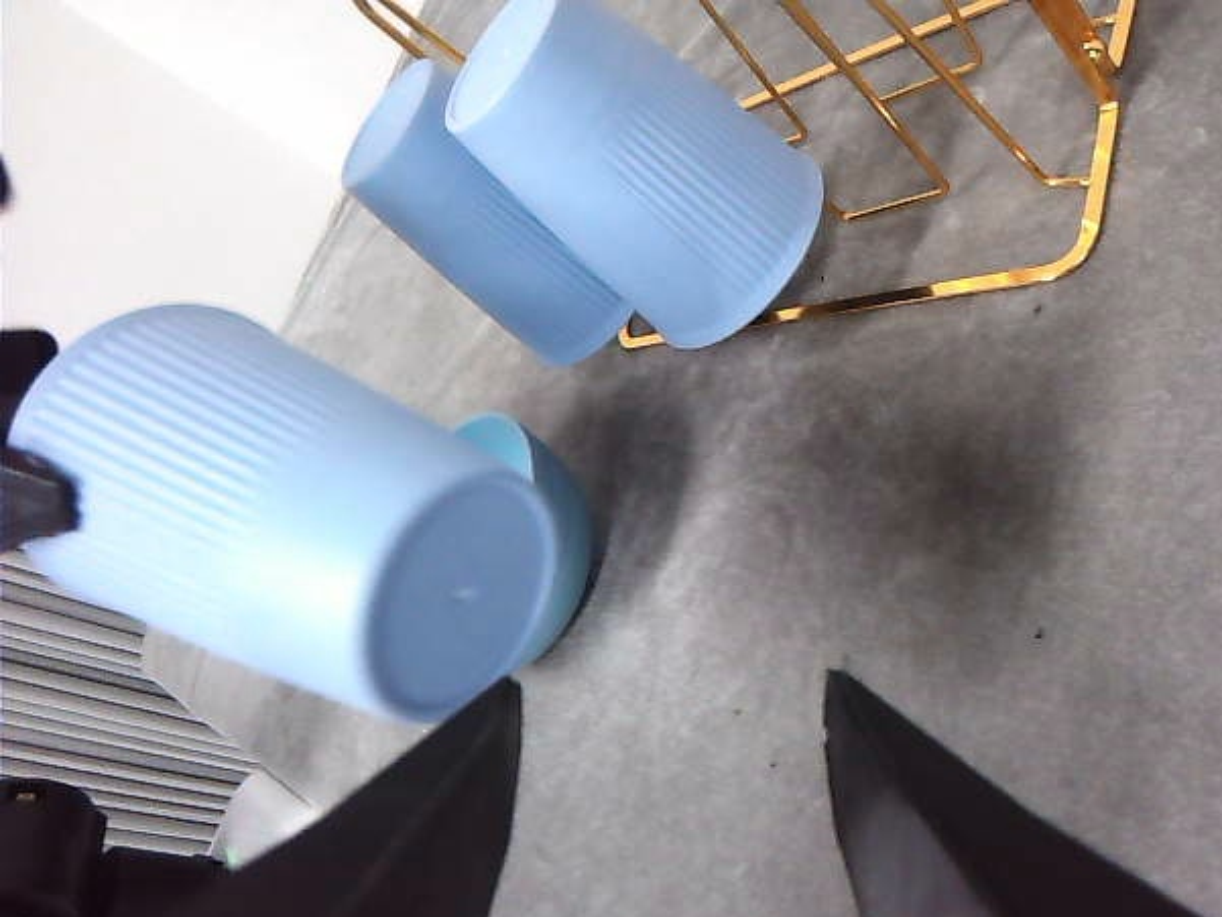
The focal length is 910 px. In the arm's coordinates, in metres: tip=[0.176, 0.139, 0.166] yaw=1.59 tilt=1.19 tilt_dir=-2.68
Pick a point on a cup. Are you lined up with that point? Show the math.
Cup: pixel (409, 171)
Where the gripper would land if lowered straight down: (1150, 886)
Gap right in the picture: about -0.123 m
Gap up in the picture: about 0.229 m
Picture right, in the arm's axes = (cos(yaw), sin(yaw)) = (cos(1.59), sin(1.59)) = (-0.019, 1.000)
Picture up, in the arm's axes = (-sin(yaw), cos(yaw)) = (-1.000, -0.019)
Move = gap right * picture right + gap up * picture up = -0.123 * (-0.019, 1.000) + 0.229 * (-1.000, -0.019) = (-0.227, -0.127) m
New position = tip + move = (0.176, 0.139) + (-0.227, -0.127) = (-0.051, 0.012) m
Distance to move = sqrt((-0.227)^2 + (-0.127)^2) = 0.260 m
Lined up (within 0.02 m)? 0.260 >= 0.02, so no
